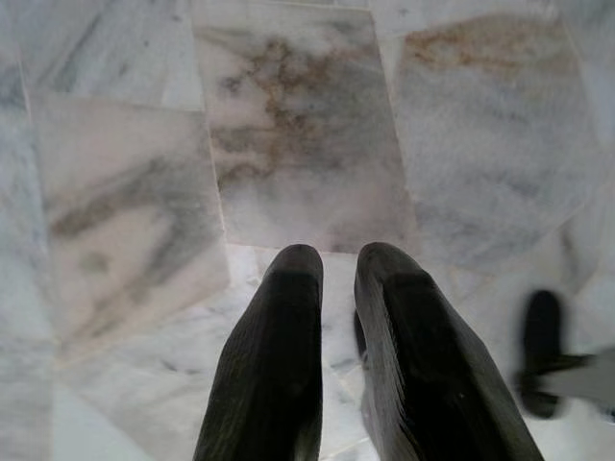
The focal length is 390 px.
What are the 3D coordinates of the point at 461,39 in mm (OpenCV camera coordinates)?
(266, -332, 681)

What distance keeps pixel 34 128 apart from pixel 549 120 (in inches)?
35.96

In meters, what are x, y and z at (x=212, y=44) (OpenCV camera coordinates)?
(-0.175, -0.331, 0.697)

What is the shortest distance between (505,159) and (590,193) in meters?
0.150

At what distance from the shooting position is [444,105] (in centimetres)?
67.2

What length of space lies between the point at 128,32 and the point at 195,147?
25.6 cm

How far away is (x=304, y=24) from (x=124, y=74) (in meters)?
0.336

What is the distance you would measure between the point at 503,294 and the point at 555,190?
0.647ft

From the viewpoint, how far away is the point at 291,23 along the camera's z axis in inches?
27.34

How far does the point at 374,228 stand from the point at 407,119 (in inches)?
7.77

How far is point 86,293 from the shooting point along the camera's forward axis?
2.206 feet

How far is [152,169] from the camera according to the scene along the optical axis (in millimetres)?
683

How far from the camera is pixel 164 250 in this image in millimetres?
671

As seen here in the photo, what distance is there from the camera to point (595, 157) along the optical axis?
0.655 meters

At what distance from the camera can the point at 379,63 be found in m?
0.683

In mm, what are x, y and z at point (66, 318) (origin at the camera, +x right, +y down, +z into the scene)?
(-421, 155, 671)

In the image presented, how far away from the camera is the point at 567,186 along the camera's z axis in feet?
2.140

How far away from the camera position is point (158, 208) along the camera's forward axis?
67.7 centimetres
